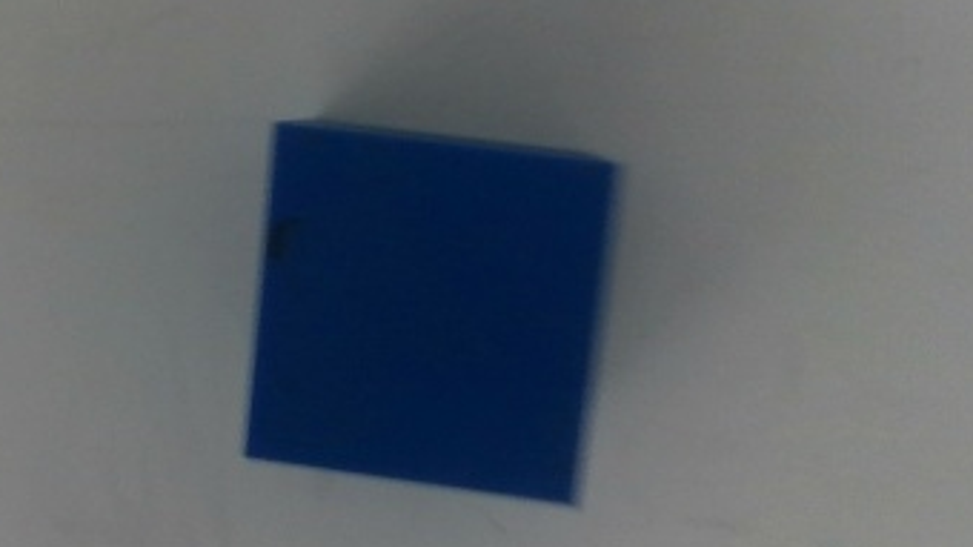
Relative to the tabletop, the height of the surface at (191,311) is 0.0 inches.
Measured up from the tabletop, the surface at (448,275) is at 1.8 inches.
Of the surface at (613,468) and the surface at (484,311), the surface at (484,311) is higher.
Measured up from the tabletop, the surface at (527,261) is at 1.7 inches.
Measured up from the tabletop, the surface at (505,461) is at 1.7 inches.
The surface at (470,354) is 1.8 inches above the tabletop.
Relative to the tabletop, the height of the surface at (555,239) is 1.7 inches.
